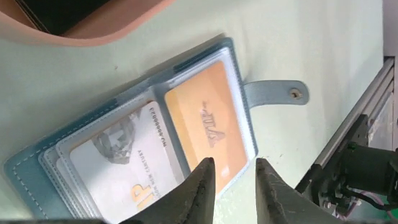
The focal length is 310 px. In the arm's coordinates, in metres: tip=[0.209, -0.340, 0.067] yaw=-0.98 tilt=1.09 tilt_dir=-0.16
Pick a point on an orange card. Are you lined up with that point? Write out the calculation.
Orange card: at (208, 123)
Spot straight below the gripper: (168, 150)
Offset right in the picture ≈ 0.034 m
Offset up in the picture ≈ 0.011 m
Picture right, in the arm's axes = (cos(yaw), sin(yaw)) = (cos(-0.98), sin(-0.98)) = (0.557, -0.830)
Picture up, in the arm's axes = (-sin(yaw), cos(yaw)) = (0.830, 0.557)
Move = offset right · picture right + offset up · picture up = 0.034 · (0.557, -0.830) + 0.011 · (0.830, 0.557) = (0.028, -0.022) m
Goal = tip + move = (0.209, -0.340) + (0.028, -0.022) = (0.237, -0.362) m
Length of the move = √(0.028² + (-0.022)²) = 0.036 m
Lined up (within 0.02 m)? 0.036 ≥ 0.02, so no
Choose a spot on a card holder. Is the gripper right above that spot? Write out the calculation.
Card holder: at (20, 178)
Spot straight below the gripper: (168, 150)
Offset right in the picture ≈ -0.073 m
Offset up in the picture ≈ 0.002 m
Picture right, in the arm's axes = (cos(yaw), sin(yaw)) = (cos(-0.98), sin(-0.98)) = (0.557, -0.830)
Picture up, in the arm's axes = (-sin(yaw), cos(yaw)) = (0.830, 0.557)
Move = offset right · picture right + offset up · picture up = -0.073 · (0.557, -0.830) + 0.002 · (0.830, 0.557) = (-0.039, 0.062) m
Goal = tip + move = (0.209, -0.340) + (-0.039, 0.062) = (0.170, -0.278) m
Length of the move = √((-0.039)² + 0.062²) = 0.073 m
Lined up (within 0.02 m)? 0.073 ≥ 0.02, so no
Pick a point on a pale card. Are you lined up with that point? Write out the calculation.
Pale card: at (118, 163)
Spot straight below the gripper: (168, 150)
Offset right in the picture ≈ -0.032 m
Offset up in the picture ≈ 0.000 m
Picture right, in the arm's axes = (cos(yaw), sin(yaw)) = (cos(-0.98), sin(-0.98)) = (0.557, -0.830)
Picture up, in the arm's axes = (-sin(yaw), cos(yaw)) = (0.830, 0.557)
Move = offset right · picture right + offset up · picture up = -0.032 · (0.557, -0.830) + 0.000 · (0.830, 0.557) = (-0.018, 0.027) m
Goal = tip + move = (0.209, -0.340) + (-0.018, 0.027) = (0.191, -0.313) m
Length of the move = √((-0.018)² + 0.027²) = 0.032 m
Lined up (within 0.02 m)? 0.032 ≥ 0.02, so no
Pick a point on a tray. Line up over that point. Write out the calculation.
Tray: at (96, 30)
Spot straight below the gripper: (168, 150)
Offset right in the picture ≈ -0.049 m
Offset up in the picture ≈ 0.060 m
Picture right, in the arm's axes = (cos(yaw), sin(yaw)) = (cos(-0.98), sin(-0.98)) = (0.557, -0.830)
Picture up, in the arm's axes = (-sin(yaw), cos(yaw)) = (0.830, 0.557)
Move = offset right · picture right + offset up · picture up = -0.049 · (0.557, -0.830) + 0.060 · (0.830, 0.557) = (0.023, 0.074) m
Goal = tip + move = (0.209, -0.340) + (0.023, 0.074) = (0.232, -0.266) m
Length of the move = √(0.023² + 0.074²) = 0.077 m
Lined up to begin with (within 0.02 m)? 0.077 ≥ 0.02, so no
